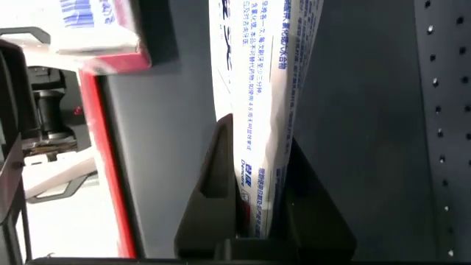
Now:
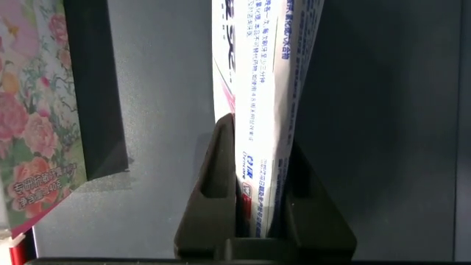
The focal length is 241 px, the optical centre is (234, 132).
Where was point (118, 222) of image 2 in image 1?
[175, 101]
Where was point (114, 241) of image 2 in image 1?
[173, 116]
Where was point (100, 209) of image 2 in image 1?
[161, 90]
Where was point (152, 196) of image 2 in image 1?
[199, 79]
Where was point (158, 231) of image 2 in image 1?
[205, 108]
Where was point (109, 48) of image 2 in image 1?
out of view
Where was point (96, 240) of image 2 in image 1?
[159, 115]
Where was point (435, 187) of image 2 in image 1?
[396, 68]
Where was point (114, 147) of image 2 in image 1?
[169, 42]
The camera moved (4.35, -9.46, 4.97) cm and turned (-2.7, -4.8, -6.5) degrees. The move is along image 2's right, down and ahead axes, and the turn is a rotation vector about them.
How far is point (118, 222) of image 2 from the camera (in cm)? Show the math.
Match in image 1: (175, 101)
Lens distortion: small
Without the rotation = (175, 101) rotated by (2.7, 4.8, 6.5) degrees = (200, 85)
Shift in y = 85 − 222 = -137 px
Pixels from centre = 85 − 132 = -47 px
Depth = (focal length × move down − pixels from centre × move ahead) / shift = (241 × (-9.46) − (-47) × 4.97) / (-137) = (-2279.86 − (-233.59)) / (-137) = -2046.27 / (-137) = 14.9 cm
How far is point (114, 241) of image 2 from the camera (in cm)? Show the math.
Match in image 1: (173, 116)
Lens distortion: small
Without the rotation = (173, 116) rotated by (2.7, 4.8, 6.5) degrees = (197, 99)
Shift in y = 99 − 241 = -142 px
Pixels from centre = 99 − 132 = -33 px
Depth = (focal length × move down − pixels from centre × move ahead) / shift = (241 × (-9.46) − (-33) × 4.97) / (-142) = (-2279.86 − (-164.01)) / (-142) = -2115.85 / (-142) = 14.9 cm
